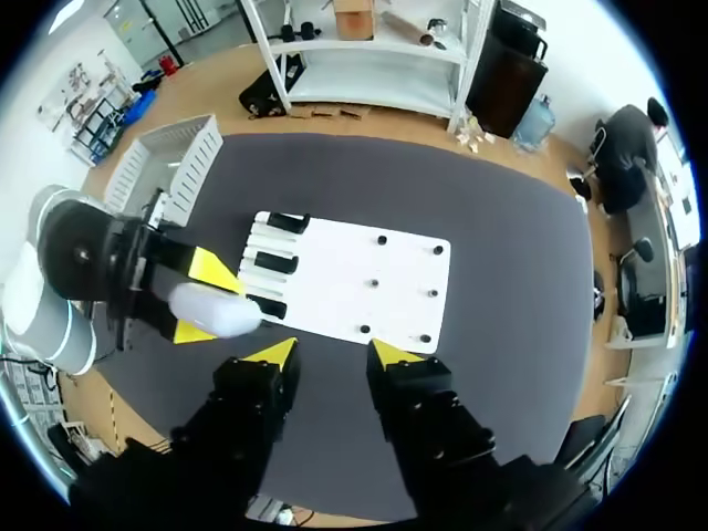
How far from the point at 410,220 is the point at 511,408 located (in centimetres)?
34.6

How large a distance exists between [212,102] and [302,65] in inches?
38.56

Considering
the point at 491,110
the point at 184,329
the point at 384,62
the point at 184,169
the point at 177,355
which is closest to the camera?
the point at 184,329

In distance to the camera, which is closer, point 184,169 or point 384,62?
point 184,169

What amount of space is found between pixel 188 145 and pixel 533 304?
0.783 metres

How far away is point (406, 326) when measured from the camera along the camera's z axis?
286 mm

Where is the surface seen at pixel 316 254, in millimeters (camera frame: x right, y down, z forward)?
(-32, -4, 325)

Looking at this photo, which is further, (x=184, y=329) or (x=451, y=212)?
(x=451, y=212)

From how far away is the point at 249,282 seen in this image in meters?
0.324

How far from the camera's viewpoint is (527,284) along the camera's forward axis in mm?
281

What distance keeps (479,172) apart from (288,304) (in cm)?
38.5

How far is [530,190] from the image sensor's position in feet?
1.055

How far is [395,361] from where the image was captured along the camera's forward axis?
0.292ft

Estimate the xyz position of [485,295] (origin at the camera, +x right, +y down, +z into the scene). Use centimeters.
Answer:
(20.8, 5.5, 28.7)

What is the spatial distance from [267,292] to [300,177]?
0.635 feet

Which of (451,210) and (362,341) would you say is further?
(451,210)

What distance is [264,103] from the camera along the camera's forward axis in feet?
4.303

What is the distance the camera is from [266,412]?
62mm

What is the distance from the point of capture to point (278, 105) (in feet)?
4.403

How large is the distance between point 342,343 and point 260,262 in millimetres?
155

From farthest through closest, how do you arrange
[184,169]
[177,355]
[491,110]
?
[491,110] → [184,169] → [177,355]

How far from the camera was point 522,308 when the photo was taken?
0.273 m

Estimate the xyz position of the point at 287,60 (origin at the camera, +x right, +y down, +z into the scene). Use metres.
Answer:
(-0.410, -1.526, 1.286)
